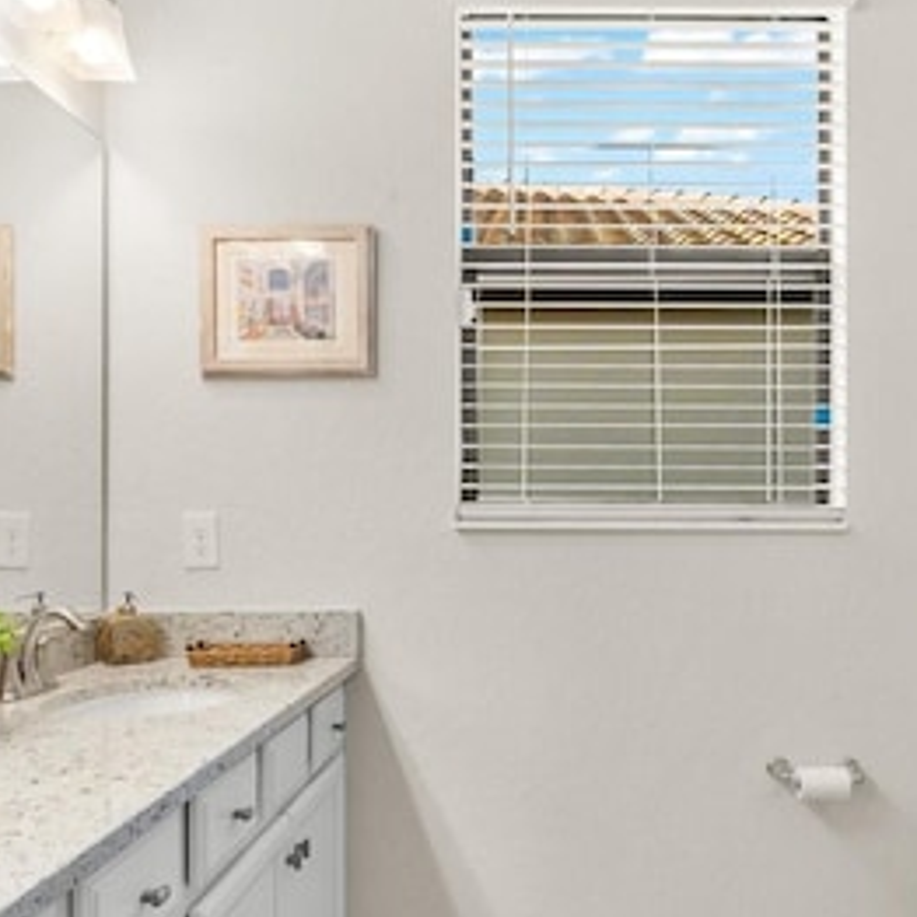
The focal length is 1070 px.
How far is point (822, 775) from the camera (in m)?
2.38
